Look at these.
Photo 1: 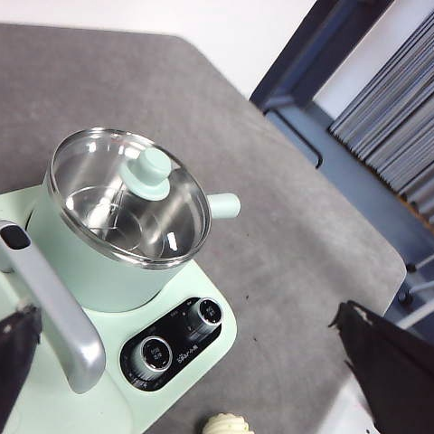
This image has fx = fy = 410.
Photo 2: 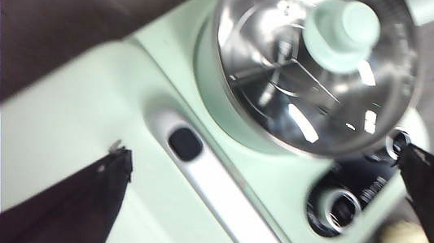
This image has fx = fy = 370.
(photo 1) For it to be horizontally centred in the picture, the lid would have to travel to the right.
